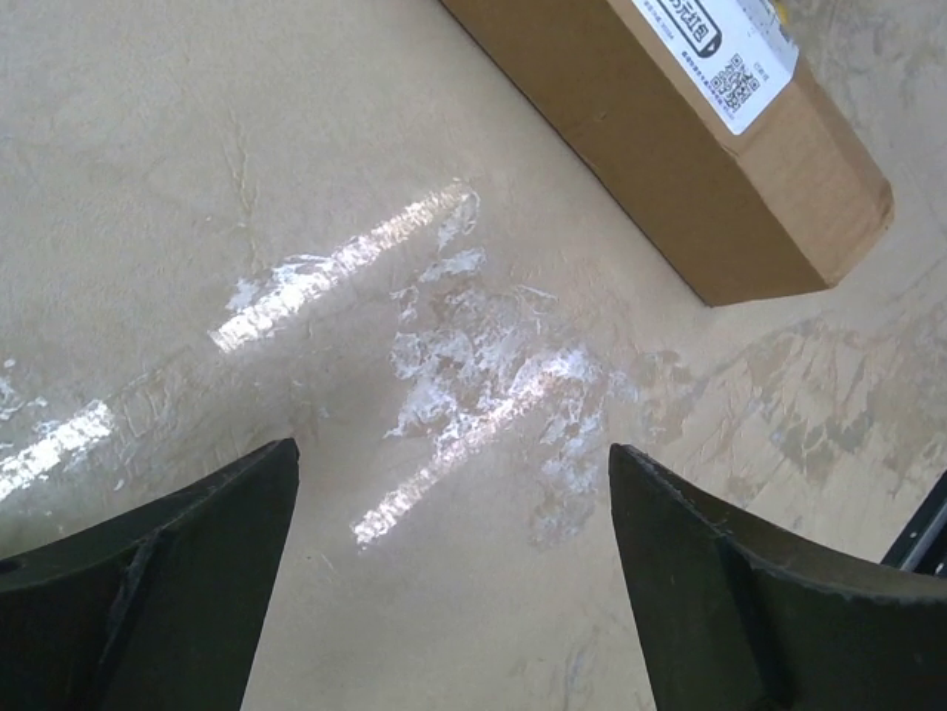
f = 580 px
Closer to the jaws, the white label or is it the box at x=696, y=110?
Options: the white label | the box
the box
